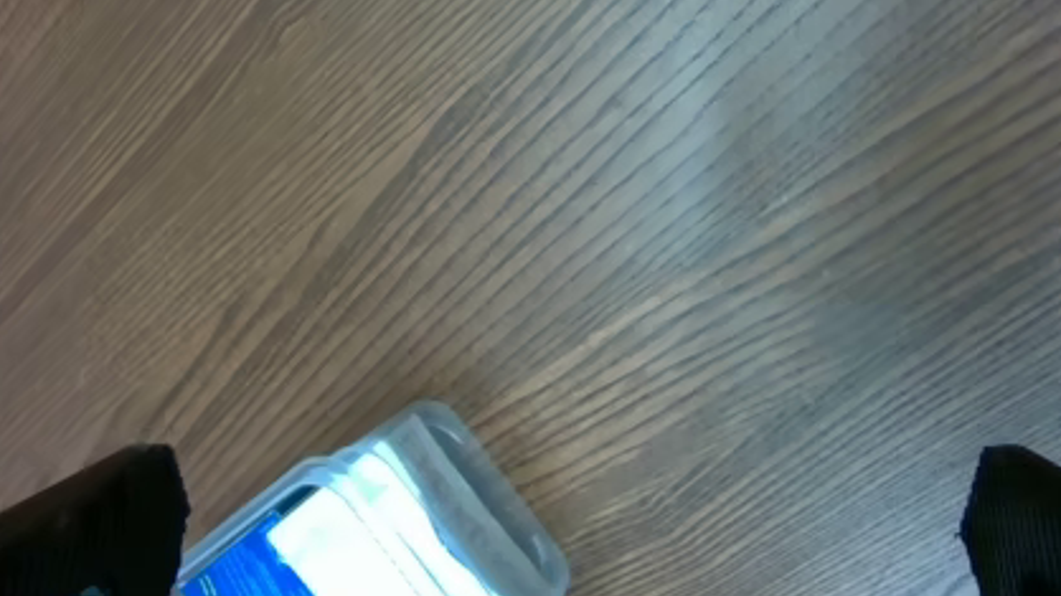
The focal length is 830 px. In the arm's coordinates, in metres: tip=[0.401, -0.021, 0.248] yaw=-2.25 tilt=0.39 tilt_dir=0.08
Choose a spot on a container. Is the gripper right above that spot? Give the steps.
Container: pixel (387, 551)
Where the gripper would land: (737, 187)
Offset right in the picture ≈ -0.140 m
Offset up in the picture ≈ -0.162 m
Picture right, in the arm's axes = (cos(yaw), sin(yaw)) = (cos(-2.25), sin(-2.25)) = (-0.628, -0.778)
Picture up, in the arm's axes = (-sin(yaw), cos(yaw)) = (0.778, -0.628)
Move = offset right * picture right + offset up * picture up = -0.140 * (-0.628, -0.778) + (-0.162) * (0.778, -0.628) = (-0.038, 0.211) m
New position = tip + move = (0.401, -0.021) + (-0.038, 0.211) = (0.363, 0.190) m
Length of the move = sqrt((-0.038)^2 + 0.211^2) = 0.214 m
Lined up (within 0.02 m)? 0.214 >= 0.02, so no
